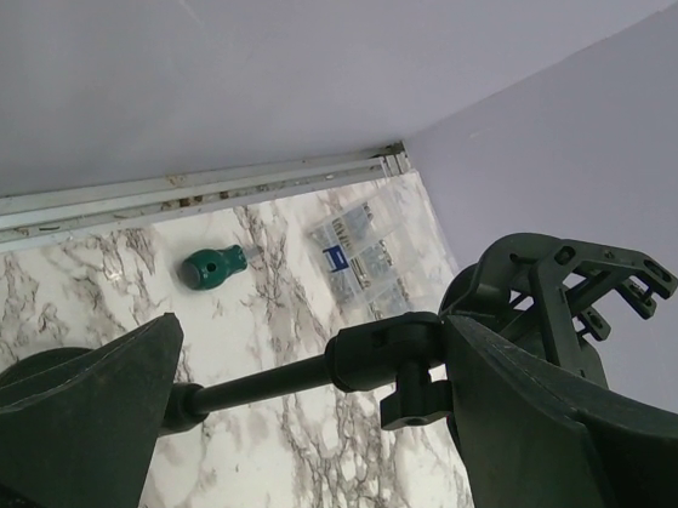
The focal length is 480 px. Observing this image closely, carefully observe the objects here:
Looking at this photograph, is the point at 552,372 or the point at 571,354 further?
the point at 571,354

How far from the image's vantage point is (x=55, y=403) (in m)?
0.083

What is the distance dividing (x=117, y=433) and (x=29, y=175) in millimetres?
290

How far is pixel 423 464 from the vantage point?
579 mm

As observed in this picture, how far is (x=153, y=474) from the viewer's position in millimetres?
343

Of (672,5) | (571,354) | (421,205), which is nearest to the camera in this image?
(571,354)

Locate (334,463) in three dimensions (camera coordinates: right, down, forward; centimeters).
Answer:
(-0.5, 21.3, 47.3)

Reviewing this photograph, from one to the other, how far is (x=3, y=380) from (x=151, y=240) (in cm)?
14.7

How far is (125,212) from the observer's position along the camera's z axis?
40.2 centimetres

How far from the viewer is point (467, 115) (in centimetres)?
68.9

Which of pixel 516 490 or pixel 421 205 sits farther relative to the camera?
pixel 421 205

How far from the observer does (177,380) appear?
0.375 metres

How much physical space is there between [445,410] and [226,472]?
1.033 feet

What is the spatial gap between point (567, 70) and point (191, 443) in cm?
59.9

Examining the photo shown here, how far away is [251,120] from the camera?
15.05 inches

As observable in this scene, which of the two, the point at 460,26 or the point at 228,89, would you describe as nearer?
the point at 228,89

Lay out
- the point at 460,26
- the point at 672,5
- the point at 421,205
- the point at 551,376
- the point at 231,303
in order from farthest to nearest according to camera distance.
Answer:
the point at 421,205 > the point at 672,5 > the point at 231,303 > the point at 460,26 > the point at 551,376

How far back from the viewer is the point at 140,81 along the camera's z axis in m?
0.254

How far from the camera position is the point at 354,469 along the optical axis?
49.2cm

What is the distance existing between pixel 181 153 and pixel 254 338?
0.580 ft

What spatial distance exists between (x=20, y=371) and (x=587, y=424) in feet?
1.066

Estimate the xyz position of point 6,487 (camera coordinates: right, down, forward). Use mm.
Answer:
(-51, 36, 70)

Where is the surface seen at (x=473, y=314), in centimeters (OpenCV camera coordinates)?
(4.5, 2.0, 15.7)
